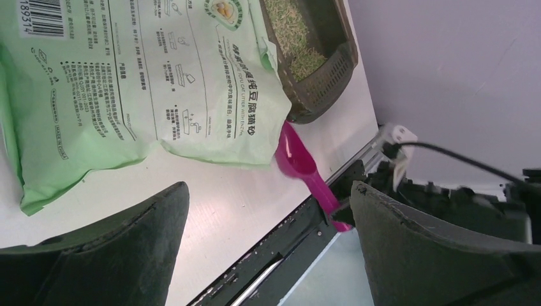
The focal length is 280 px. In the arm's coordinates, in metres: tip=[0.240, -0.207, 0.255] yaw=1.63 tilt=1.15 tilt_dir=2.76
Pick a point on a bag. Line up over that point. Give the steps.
Bag: at (134, 76)
Spot straight below the gripper: (129, 182)
Gap right in the image ~ -0.028 m
Gap up in the image ~ 0.096 m
Image right, in the arm's axes = (cos(yaw), sin(yaw)) = (cos(1.63), sin(1.63)) = (-0.059, 0.998)
Image up, in the arm's axes = (-sin(yaw), cos(yaw)) = (-0.998, -0.059)
Move = gap right * image right + gap up * image up = -0.028 * (-0.059, 0.998) + 0.096 * (-0.998, -0.059) = (-0.094, -0.034) m
New position = tip + move = (0.240, -0.207) + (-0.094, -0.034) = (0.146, -0.241) m
Distance to move = sqrt((-0.094)**2 + (-0.034)**2) = 0.100 m
Lined up before the move (within 0.02 m)? 0.100 >= 0.02, so no
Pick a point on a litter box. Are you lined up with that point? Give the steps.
Litter box: at (314, 92)
Spot straight below the gripper: (129, 182)
Gap right in the image ~ 0.268 m
Gap up in the image ~ 0.150 m
Image right, in the arm's axes = (cos(yaw), sin(yaw)) = (cos(1.63), sin(1.63)) = (-0.059, 0.998)
Image up, in the arm's axes = (-sin(yaw), cos(yaw)) = (-0.998, -0.059)
Move = gap right * image right + gap up * image up = 0.268 * (-0.059, 0.998) + 0.150 * (-0.998, -0.059) = (-0.166, 0.259) m
New position = tip + move = (0.240, -0.207) + (-0.166, 0.259) = (0.074, 0.052) m
Distance to move = sqrt((-0.166)**2 + 0.259**2) = 0.308 m
Lined up (within 0.02 m)? 0.308 >= 0.02, so no
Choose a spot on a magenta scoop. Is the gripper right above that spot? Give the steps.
Magenta scoop: at (295, 162)
Spot straight below the gripper: (129, 182)
Gap right in the image ~ 0.218 m
Gap up in the image ~ 0.029 m
Image right, in the arm's axes = (cos(yaw), sin(yaw)) = (cos(1.63), sin(1.63)) = (-0.059, 0.998)
Image up, in the arm's axes = (-sin(yaw), cos(yaw)) = (-0.998, -0.059)
Move = gap right * image right + gap up * image up = 0.218 * (-0.059, 0.998) + 0.029 * (-0.998, -0.059) = (-0.042, 0.216) m
New position = tip + move = (0.240, -0.207) + (-0.042, 0.216) = (0.198, 0.009) m
Distance to move = sqrt((-0.042)**2 + 0.216**2) = 0.220 m
Lined up (within 0.02 m)? 0.220 >= 0.02, so no
